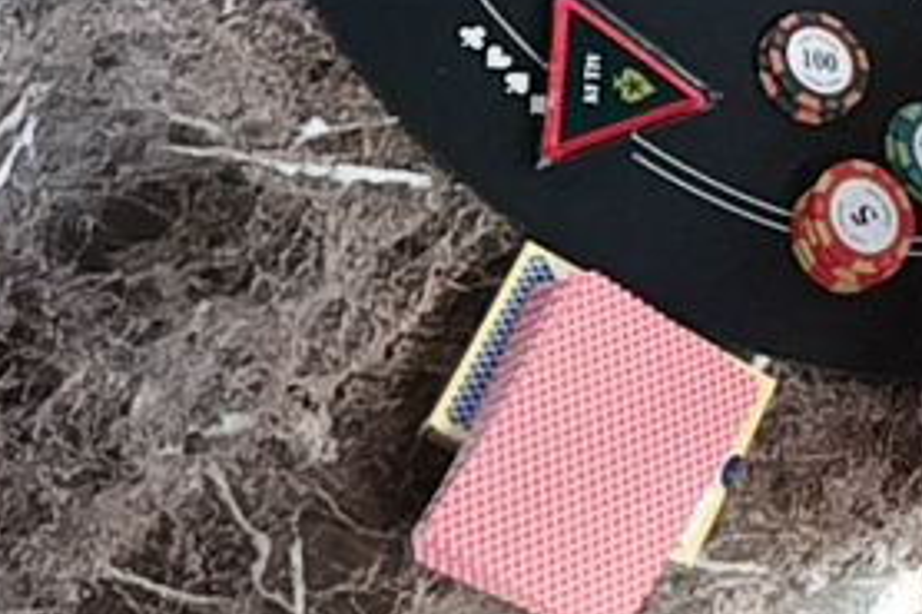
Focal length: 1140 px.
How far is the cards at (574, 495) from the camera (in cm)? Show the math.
Physical span ~ 9.1 cm
Edge pixels: (517, 608), (663, 321)
Apparent span = sqrt((663 - 517)**2 + (608 - 321)**2) = 322 px
Distance from the camera = focal length * physical span / apparent span = 1140 * 9.1 / 322 = 32.2 cm
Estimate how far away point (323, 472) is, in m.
0.337
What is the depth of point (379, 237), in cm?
36.1
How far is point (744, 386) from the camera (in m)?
0.315
